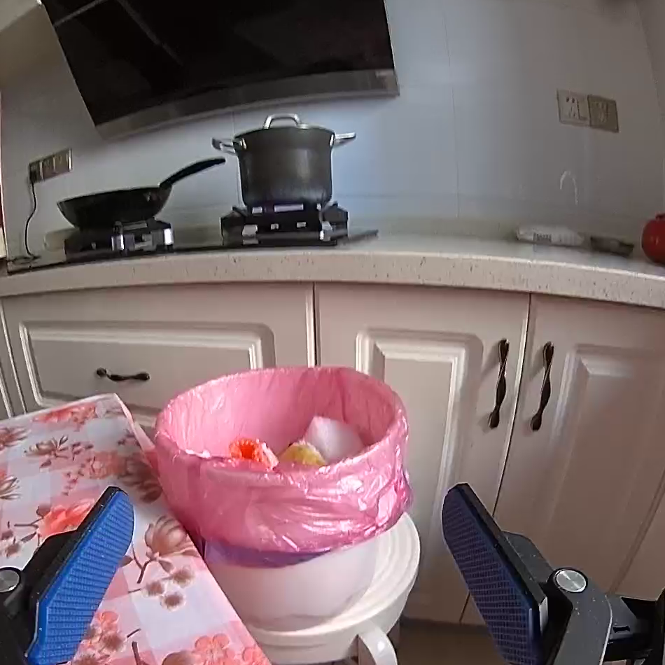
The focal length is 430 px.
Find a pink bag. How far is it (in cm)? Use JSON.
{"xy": [295, 511], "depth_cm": 31.7}
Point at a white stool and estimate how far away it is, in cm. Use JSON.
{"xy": [357, 631], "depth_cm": 41.7}
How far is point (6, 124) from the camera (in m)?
1.324
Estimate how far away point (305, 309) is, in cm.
59.8
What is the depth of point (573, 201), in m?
0.844
